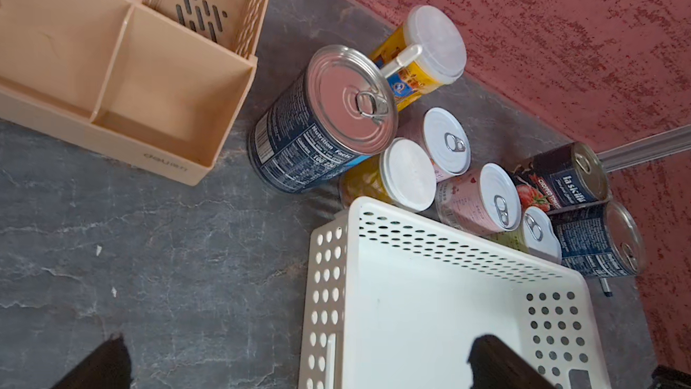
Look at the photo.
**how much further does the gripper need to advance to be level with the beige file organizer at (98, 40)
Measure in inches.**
7.6 inches forward.

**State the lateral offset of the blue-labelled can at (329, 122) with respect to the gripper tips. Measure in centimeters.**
It's 2.1 centimeters right.

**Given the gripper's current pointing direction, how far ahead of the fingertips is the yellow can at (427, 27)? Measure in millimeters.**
238 millimeters or so.

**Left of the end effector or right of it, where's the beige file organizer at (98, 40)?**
From what I can see, left.

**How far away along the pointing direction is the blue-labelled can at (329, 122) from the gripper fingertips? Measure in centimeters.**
That'd be 17.0 centimeters.

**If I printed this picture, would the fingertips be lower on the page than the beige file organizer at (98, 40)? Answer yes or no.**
Yes.

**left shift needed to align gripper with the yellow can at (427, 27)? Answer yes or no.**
no

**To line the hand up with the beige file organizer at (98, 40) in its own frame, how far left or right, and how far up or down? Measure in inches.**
Shift 5.5 inches left and 1.6 inches up.

